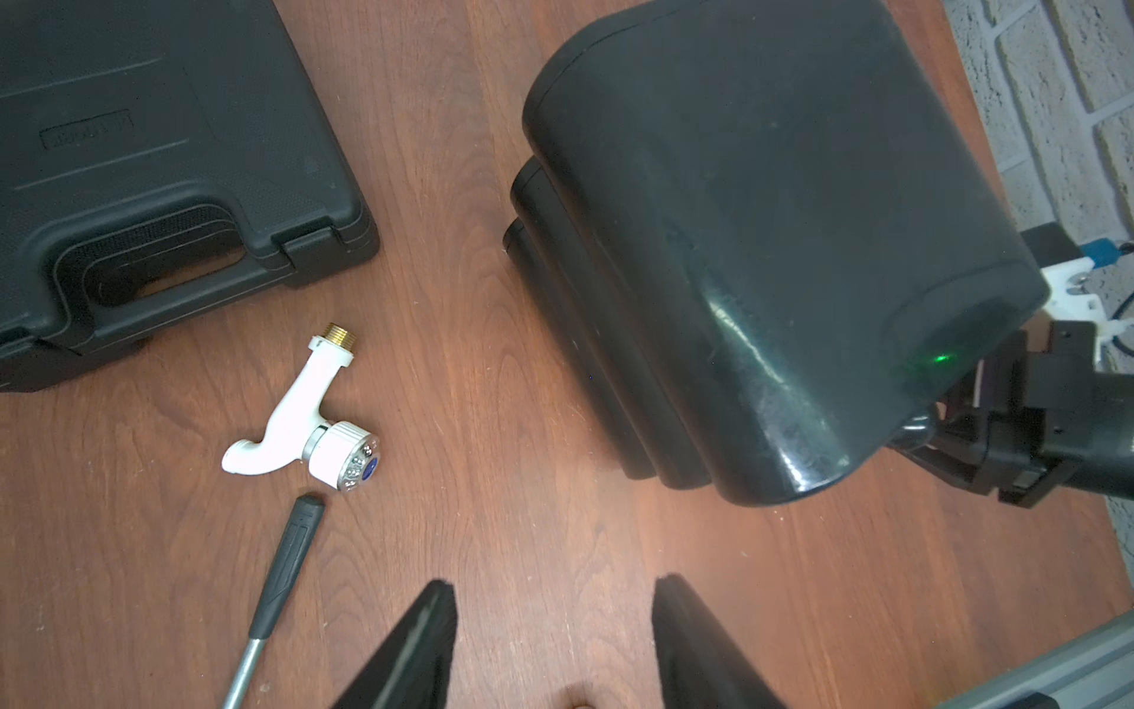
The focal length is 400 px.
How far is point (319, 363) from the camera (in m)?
0.265
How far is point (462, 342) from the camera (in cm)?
31.0
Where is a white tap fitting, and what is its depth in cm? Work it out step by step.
Position in the image: (336, 449)
Edge pixels: (283, 398), (374, 467)
Size in the image = sqrt((374 - 283)^2 + (467 - 398)^2) = 114 px
Physical size ≈ 7.3 cm
Depth = focal length * physical size / size in the image = 400 * 7.3 / 114 = 25.6 cm
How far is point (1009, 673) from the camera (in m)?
0.368
